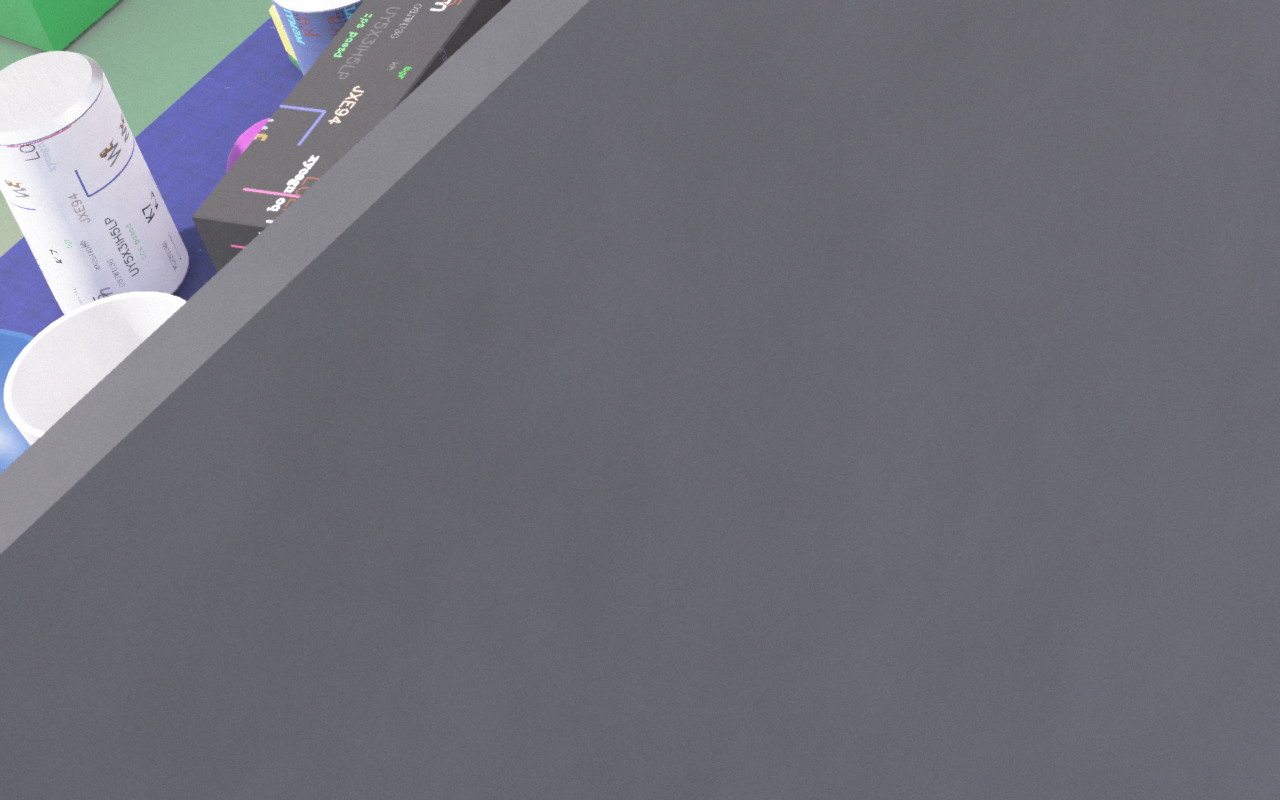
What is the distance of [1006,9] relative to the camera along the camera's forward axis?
1034 millimetres

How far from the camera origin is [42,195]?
1718 mm

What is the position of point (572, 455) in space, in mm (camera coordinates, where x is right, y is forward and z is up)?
(-17, 948, -14)

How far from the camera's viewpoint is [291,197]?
4.753 ft

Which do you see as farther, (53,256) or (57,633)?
(53,256)

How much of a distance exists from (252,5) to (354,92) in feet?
5.612

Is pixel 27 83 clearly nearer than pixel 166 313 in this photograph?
No

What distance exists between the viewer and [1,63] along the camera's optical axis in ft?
10.543

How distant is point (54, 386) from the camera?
1605 millimetres

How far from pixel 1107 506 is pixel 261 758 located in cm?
35.0

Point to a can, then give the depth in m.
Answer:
[82, 184], 1.717 m

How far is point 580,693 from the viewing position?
978mm

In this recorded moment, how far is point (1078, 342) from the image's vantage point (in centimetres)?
110.9

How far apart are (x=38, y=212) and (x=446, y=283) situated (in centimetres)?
86.6

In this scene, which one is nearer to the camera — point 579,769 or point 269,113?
point 579,769

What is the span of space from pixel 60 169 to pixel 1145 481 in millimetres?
704

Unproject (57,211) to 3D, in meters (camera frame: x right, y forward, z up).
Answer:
(-0.269, 1.724, 0.087)

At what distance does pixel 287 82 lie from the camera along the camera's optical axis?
188.6cm
